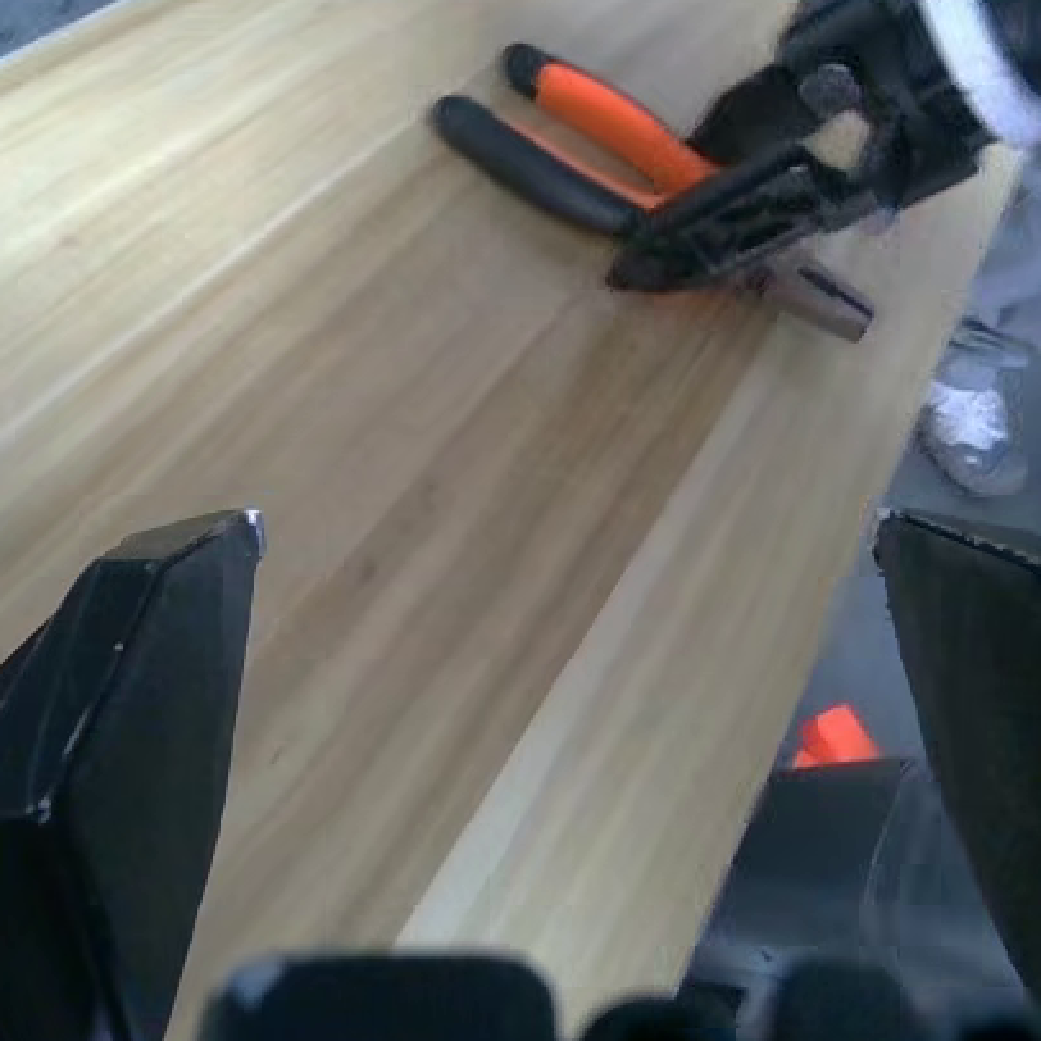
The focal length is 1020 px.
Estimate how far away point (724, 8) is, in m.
0.430
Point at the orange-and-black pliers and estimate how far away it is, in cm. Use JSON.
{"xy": [516, 157], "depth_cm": 31.3}
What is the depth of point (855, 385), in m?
0.316
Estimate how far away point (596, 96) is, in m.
0.343
